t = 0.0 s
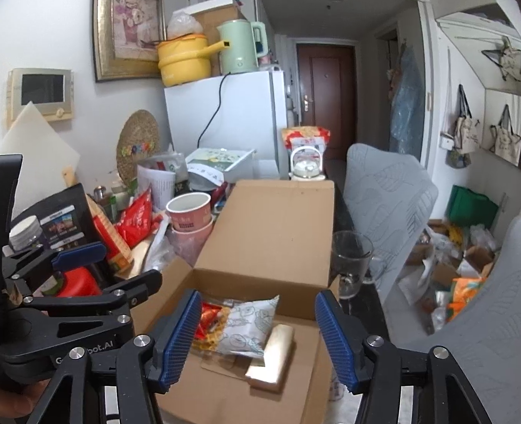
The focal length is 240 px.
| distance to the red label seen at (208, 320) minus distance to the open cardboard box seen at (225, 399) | 7.9 cm |
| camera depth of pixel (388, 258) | 48.7 cm |
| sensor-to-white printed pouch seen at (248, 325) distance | 28.9 cm |
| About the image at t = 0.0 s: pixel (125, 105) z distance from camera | 72.6 cm |
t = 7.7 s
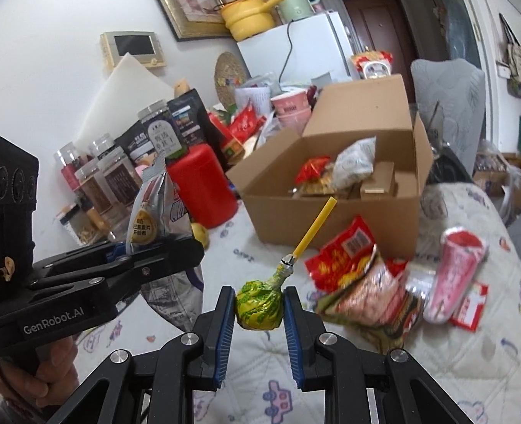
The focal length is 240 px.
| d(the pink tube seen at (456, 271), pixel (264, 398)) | 23.1 cm |
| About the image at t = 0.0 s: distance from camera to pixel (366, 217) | 64.3 cm |
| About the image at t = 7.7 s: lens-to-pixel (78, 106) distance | 41.8 cm |
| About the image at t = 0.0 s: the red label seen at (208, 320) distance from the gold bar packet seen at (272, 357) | 11.5 cm |
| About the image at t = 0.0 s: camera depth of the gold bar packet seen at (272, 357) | 27.7 cm |
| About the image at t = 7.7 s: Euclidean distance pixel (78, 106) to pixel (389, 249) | 70.0 cm |
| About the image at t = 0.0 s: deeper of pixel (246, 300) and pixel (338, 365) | pixel (246, 300) |
